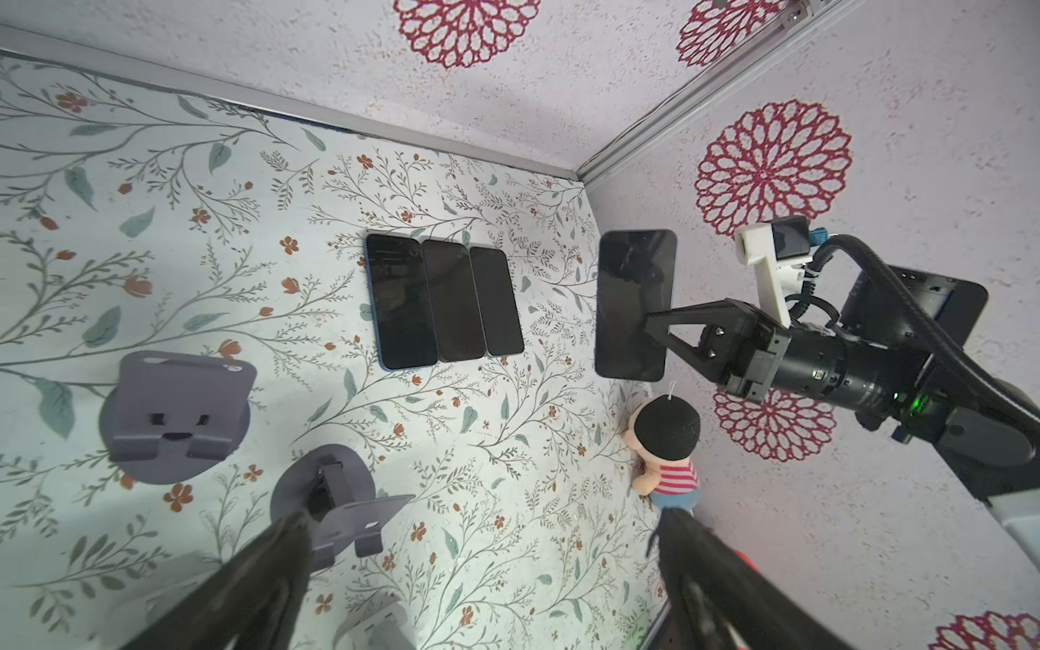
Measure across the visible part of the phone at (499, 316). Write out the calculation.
Physical size: about 14.5 cm
Edges: (487, 248), (506, 355)
Size in the image = sqrt((506 - 487)^2 + (355 - 248)^2) = 109 px
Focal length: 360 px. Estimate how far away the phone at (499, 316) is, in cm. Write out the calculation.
Depth = focal length * physical size / size in the image = 360 * 14.5 / 109 = 47.9 cm
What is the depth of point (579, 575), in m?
0.477
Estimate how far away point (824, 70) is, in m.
0.543
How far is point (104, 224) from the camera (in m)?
0.277
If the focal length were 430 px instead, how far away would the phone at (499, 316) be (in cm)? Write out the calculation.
Depth = focal length * physical size / size in the image = 430 * 14.5 / 109 = 57.2 cm
